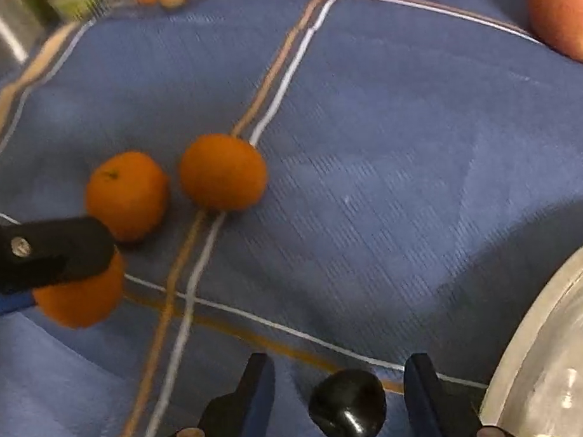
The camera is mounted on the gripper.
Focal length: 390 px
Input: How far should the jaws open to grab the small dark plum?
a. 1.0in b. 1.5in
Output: a
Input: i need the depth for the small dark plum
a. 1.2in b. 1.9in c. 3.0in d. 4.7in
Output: d
